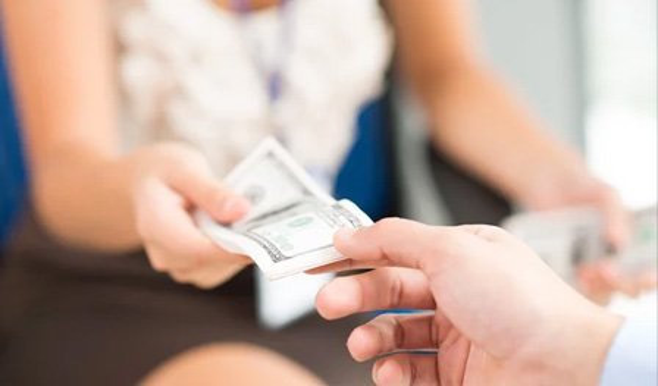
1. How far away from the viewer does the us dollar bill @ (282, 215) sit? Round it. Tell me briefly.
I'd say 78 centimetres.
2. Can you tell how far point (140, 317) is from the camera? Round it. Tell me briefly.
Roughly 94 centimetres from the viewpoint.
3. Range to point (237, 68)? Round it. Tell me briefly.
Looks like 104 centimetres.
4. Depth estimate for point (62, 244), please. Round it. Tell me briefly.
The depth is 103 centimetres.
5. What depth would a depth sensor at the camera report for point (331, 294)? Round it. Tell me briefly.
Around 67 centimetres.
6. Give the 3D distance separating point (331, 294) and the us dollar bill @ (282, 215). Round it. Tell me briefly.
Close to 11 centimetres.
